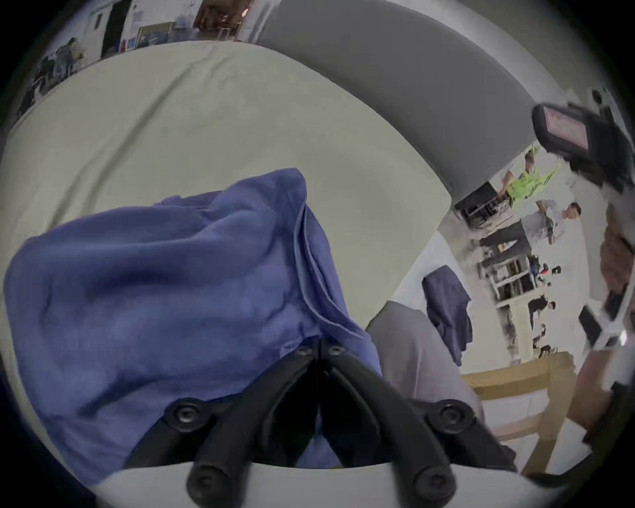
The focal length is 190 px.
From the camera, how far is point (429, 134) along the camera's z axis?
0.470 metres

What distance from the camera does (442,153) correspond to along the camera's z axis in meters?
0.473

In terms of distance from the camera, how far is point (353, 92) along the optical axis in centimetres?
55.7

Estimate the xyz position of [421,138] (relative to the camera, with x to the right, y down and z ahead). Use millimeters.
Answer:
(351, -392, 495)

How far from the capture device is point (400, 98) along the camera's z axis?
463 millimetres

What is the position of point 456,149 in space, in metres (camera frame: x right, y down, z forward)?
(0.443, -0.335, 0.433)

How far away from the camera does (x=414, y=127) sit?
0.491m

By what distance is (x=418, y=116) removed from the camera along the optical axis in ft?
1.507

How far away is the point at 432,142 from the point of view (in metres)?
0.478

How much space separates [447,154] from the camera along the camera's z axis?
0.461m

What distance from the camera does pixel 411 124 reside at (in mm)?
493
